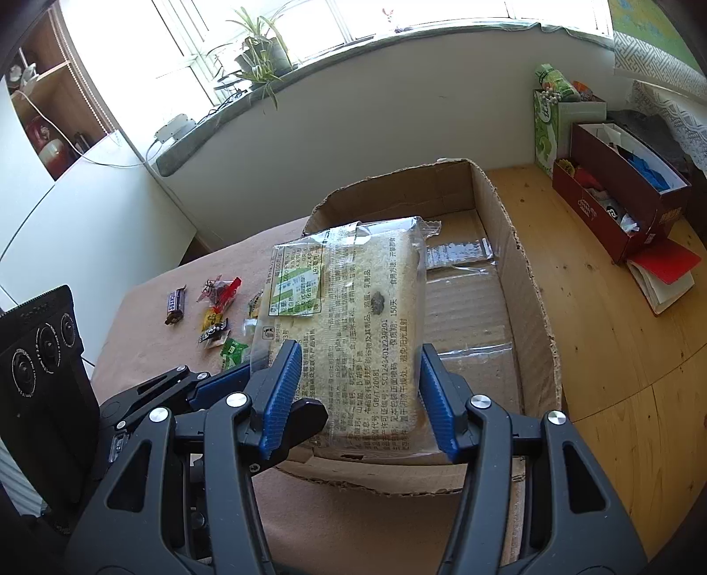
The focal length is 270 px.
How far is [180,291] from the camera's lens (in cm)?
39.9

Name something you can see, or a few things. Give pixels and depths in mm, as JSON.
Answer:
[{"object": "chocolate bar", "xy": [176, 305], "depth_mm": 369}]

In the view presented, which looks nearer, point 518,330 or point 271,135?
point 518,330

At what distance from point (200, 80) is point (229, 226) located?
99.3 cm

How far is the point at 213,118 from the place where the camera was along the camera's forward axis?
581 millimetres

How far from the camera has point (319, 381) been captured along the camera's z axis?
0.12m

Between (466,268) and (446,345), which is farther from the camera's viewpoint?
(466,268)

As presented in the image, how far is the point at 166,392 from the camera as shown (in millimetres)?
119

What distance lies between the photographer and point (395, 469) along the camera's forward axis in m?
0.14

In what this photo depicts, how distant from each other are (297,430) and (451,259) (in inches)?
7.97

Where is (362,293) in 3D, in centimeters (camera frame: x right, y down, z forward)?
(0.3, 0.6, 12.4)

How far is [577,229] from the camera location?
47.7 centimetres

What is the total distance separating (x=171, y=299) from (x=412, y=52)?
72.3 centimetres

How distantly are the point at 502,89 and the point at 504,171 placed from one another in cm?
25.7

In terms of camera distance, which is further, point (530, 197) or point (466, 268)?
point (530, 197)

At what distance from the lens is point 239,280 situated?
336 millimetres

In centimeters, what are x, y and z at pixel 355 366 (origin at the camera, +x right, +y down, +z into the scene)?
(0.0, 3.7, 11.3)

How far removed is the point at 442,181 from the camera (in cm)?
25.4
